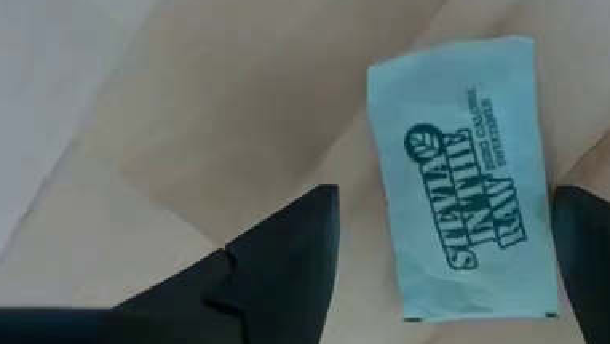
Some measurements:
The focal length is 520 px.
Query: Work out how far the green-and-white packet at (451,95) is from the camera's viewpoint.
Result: about 0.106 meters
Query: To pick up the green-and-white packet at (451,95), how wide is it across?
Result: about 0.033 meters
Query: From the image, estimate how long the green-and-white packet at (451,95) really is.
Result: about 0.061 meters
